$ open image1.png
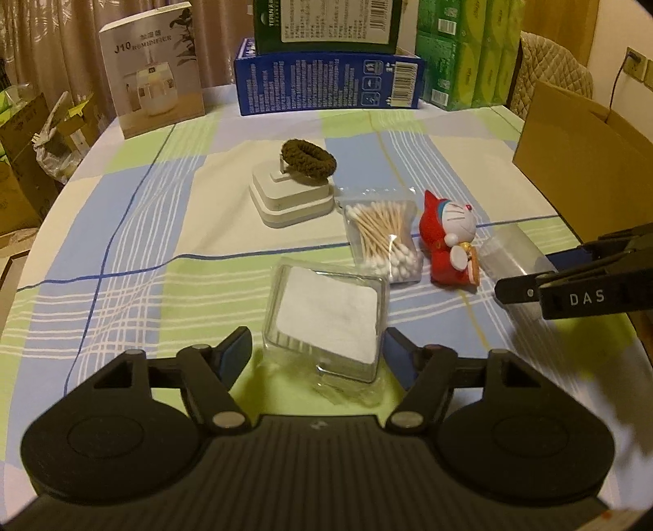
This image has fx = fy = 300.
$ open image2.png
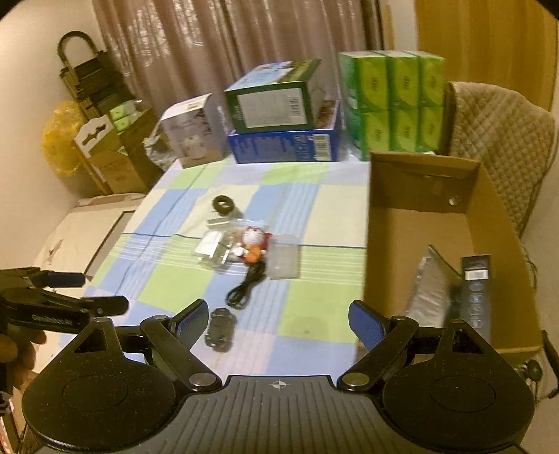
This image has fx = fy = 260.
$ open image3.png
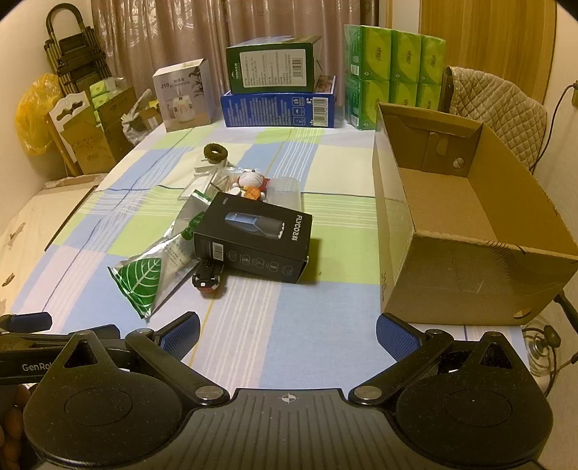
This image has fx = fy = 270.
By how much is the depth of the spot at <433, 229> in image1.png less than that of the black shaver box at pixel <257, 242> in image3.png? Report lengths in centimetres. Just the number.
8.0
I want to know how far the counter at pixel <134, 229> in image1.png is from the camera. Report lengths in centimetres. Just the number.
24.4
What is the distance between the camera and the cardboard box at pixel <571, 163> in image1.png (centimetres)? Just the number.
23.7
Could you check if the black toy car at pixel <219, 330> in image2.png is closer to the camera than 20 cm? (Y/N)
N
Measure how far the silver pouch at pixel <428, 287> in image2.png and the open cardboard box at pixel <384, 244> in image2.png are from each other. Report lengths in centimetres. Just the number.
13.3
